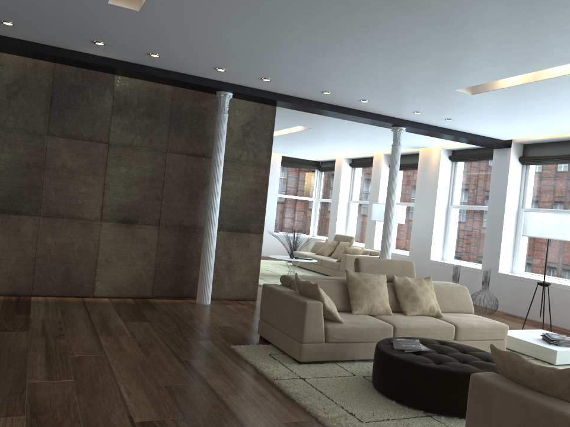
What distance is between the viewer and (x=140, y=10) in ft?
15.2

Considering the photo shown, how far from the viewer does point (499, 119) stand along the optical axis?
297 inches

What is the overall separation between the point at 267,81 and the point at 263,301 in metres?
2.85

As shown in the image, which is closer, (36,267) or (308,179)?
(36,267)

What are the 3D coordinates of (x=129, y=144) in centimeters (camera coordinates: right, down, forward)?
(-205, -90, 691)

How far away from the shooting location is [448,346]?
14.7 feet

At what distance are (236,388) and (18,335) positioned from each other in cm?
222

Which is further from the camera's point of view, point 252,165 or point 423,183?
point 423,183

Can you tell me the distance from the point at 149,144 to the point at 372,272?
341 cm

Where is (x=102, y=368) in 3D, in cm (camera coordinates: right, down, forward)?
(-142, 121, 411)

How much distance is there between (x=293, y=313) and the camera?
4838 millimetres

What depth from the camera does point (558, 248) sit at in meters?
8.63

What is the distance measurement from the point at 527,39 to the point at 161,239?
196 inches

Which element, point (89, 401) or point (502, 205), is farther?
point (502, 205)

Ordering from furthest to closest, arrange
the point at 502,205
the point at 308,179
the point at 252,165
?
the point at 308,179 → the point at 502,205 → the point at 252,165

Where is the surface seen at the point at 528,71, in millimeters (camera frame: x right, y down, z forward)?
(2427, -1411, 5223)

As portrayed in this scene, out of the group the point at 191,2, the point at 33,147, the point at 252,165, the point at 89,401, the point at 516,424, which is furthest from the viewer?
the point at 252,165

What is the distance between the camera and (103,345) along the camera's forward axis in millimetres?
4736

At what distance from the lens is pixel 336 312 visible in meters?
4.85

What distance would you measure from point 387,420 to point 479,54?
3344 mm

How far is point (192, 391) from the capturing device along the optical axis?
382 centimetres

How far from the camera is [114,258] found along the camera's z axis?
6900 millimetres

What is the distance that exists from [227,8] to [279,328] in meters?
2.93
